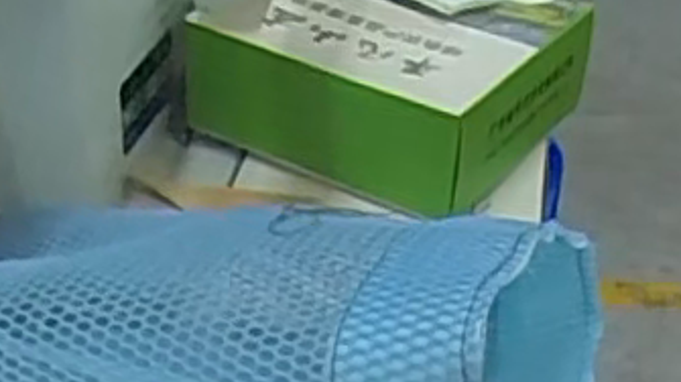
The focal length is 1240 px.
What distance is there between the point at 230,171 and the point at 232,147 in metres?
0.010

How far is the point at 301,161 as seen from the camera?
0.483m

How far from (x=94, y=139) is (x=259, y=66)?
69 millimetres

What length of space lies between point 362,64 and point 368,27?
0.095 feet

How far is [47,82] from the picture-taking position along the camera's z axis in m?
0.420

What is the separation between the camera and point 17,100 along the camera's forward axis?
1.363 ft

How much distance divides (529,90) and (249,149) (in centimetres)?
11.3

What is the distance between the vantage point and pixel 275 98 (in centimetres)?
47.5

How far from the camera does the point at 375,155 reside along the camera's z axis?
0.462 meters

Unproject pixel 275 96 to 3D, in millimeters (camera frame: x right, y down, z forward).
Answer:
(-25, -36, 475)

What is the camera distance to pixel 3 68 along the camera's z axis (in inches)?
15.96

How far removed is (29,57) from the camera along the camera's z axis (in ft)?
1.344

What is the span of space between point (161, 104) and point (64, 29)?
101 mm

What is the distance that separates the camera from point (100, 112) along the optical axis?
0.447m

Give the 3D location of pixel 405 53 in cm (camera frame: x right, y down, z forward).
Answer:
(2.5, -5.1, 46.8)

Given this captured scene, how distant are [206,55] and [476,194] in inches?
4.62

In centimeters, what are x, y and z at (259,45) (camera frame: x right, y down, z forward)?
(-3.1, -5.5, 47.1)

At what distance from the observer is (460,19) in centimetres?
48.7
